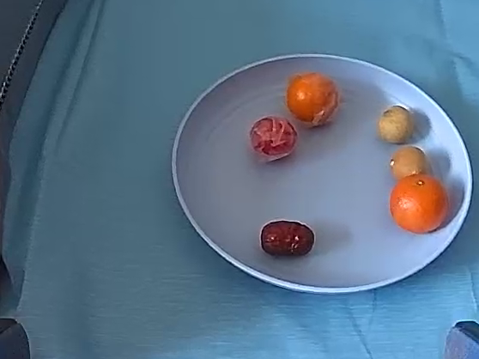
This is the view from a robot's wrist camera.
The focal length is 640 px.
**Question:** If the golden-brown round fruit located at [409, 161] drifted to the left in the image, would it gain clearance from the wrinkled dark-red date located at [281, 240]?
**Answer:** no

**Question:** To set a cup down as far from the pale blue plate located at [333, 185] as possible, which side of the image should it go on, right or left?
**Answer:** left

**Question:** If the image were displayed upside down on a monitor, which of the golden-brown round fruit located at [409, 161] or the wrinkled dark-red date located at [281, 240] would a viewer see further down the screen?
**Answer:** the golden-brown round fruit

